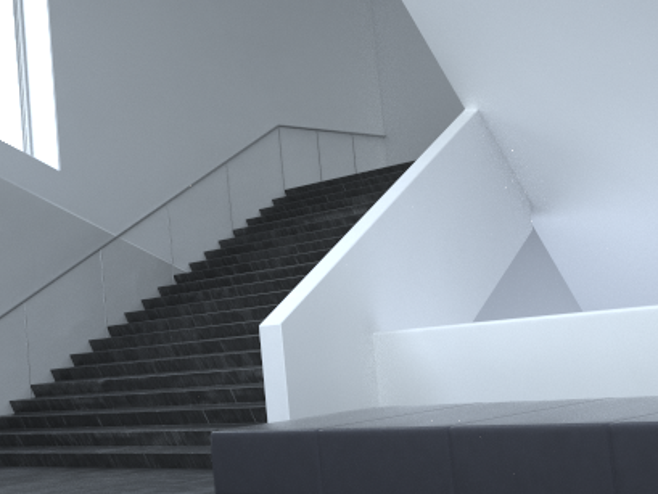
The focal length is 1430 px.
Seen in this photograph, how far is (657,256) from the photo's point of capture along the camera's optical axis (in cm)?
1847

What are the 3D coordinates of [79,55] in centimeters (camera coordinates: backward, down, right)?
(-2045, -275, -357)

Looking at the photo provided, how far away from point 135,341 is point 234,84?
5.83 m

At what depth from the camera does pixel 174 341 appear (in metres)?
18.5

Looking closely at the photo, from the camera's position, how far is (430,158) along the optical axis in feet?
53.3

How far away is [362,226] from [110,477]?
3.47 metres

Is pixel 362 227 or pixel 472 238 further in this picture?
pixel 472 238

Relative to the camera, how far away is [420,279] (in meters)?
15.5

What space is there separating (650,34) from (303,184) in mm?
11112

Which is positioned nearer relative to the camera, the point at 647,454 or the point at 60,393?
the point at 647,454

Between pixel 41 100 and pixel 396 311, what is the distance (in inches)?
299

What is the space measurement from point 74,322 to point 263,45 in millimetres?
6598

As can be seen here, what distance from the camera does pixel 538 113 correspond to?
55.7 ft

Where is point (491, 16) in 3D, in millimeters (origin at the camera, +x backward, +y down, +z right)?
(-15674, -2557, 1806)

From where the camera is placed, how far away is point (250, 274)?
19484mm

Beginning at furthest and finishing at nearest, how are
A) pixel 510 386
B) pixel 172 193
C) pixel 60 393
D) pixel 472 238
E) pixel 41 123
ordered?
pixel 172 193 → pixel 41 123 → pixel 60 393 → pixel 472 238 → pixel 510 386

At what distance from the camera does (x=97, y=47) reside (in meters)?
20.8

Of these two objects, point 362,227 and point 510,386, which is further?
point 362,227

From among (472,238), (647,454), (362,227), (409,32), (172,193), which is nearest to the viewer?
(647,454)

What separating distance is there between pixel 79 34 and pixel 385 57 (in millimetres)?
7926

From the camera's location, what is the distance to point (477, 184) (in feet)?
57.2

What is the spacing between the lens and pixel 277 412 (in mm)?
12567

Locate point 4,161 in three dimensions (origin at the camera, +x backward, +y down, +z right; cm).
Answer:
(-1907, -114, -430)
